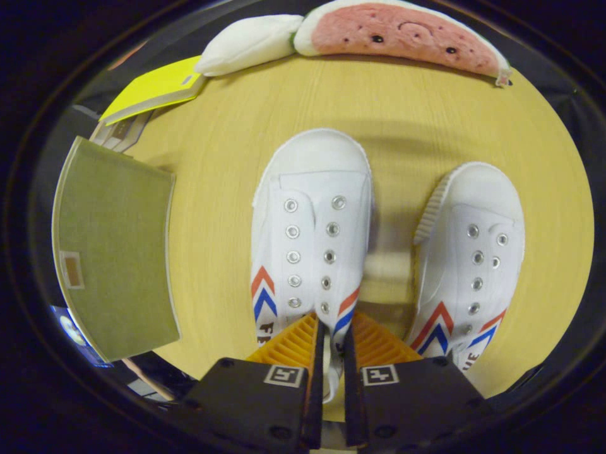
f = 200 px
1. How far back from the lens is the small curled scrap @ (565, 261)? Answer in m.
no small curled scrap in this image
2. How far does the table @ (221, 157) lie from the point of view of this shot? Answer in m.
0.203
